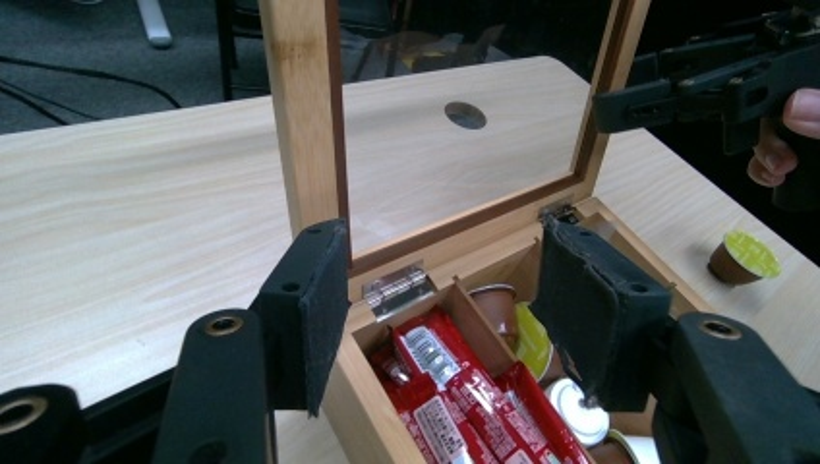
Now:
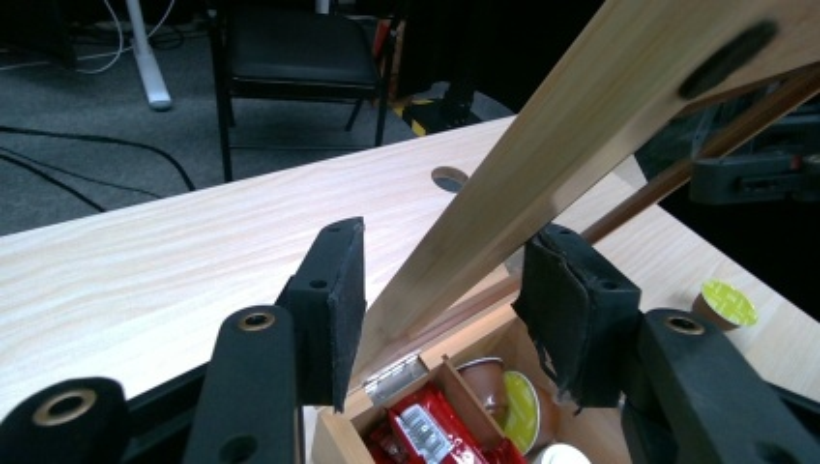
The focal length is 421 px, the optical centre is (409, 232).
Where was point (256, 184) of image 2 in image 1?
[256, 105]
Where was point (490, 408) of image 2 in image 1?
[501, 335]
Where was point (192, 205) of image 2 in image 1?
[187, 121]
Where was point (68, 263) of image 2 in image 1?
[52, 170]
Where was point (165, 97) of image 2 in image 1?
[165, 34]
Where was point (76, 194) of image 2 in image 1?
hidden
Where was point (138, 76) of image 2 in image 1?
[136, 10]
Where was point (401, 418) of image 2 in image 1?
[406, 338]
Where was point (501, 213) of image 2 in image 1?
moved
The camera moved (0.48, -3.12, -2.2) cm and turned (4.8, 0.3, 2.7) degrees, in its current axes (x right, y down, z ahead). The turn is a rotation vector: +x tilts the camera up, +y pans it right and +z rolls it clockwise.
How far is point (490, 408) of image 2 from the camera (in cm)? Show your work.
Match in image 1: (501, 335)
Lens distortion: small
Corrected for the turn = (501, 335) rotated by (-4.8, -0.3, -2.7) degrees = (507, 369)
Parallax in y = 369 - 408 = -39 px
Pixels from centre = 369 - 232 = 137 px
Depth = (focal length · move down - pixels from centre · move ahead) / parallax = (421 · (-3.12) - 137 · (-2.2)) / (-39) = (-1313.52 - (-301.4)) / (-39) = -1012.12 / (-39) = 26.0 cm
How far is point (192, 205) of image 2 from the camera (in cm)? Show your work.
Match in image 1: (187, 121)
Lens distortion: small
Corrected for the turn = (187, 121) rotated by (-4.8, -0.3, -2.7) degrees = (184, 168)
Parallax in y = 168 - 205 = -37 px
Pixels from centre = 168 - 232 = -64 px
Depth = (focal length · move down - pixels from centre · move ahead) / parallax = (421 · (-3.12) - (-64) · (-2.2)) / (-37) = (-1313.52 - 140.8) / (-37) = -1454.32 / (-37) = 39.3 cm
